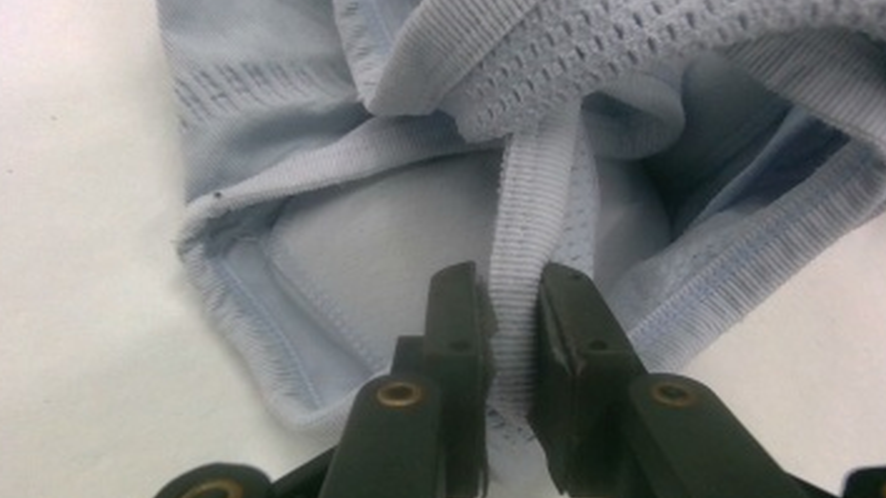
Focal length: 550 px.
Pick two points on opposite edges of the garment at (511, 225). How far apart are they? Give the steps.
True size ≈ 13.9 cm
Edges: (186, 225), (854, 225)
Apparent size = 854 - 186 = 668 px
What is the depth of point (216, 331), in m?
0.134
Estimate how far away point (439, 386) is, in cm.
7.1
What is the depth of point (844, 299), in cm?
23.2
